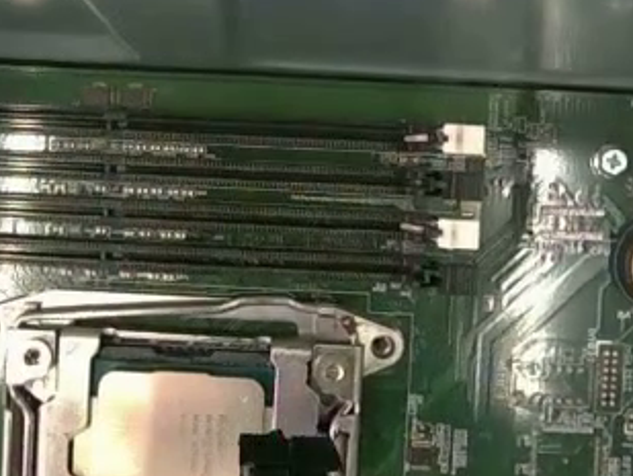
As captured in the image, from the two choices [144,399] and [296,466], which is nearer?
[296,466]

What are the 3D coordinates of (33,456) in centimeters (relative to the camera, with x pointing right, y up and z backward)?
(-6.7, -5.2, -19.2)

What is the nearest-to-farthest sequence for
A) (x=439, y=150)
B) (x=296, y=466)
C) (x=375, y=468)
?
1. (x=296, y=466)
2. (x=439, y=150)
3. (x=375, y=468)

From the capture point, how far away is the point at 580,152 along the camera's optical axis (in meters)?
0.201

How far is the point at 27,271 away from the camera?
0.191m

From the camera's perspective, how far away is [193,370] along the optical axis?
19.1 centimetres

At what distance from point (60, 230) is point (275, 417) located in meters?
0.067

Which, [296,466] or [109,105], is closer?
[296,466]

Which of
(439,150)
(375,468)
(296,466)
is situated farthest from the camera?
(375,468)

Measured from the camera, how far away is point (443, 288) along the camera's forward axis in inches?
7.29

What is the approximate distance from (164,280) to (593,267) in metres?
0.104

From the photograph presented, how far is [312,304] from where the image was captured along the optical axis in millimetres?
195

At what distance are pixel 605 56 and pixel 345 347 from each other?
0.284 ft

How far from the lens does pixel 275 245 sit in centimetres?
19.5

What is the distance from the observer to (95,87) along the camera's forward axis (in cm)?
18.8

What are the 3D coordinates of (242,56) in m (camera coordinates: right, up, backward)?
(-0.016, 0.038, -0.169)

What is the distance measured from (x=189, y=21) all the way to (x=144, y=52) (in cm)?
4.0

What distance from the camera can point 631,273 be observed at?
199 mm

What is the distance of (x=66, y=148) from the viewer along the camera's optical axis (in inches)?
7.43

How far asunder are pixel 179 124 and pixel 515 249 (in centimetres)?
8.6

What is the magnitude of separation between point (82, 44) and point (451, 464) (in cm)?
13.2

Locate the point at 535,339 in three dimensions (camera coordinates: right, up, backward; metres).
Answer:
(0.053, -0.024, -0.205)
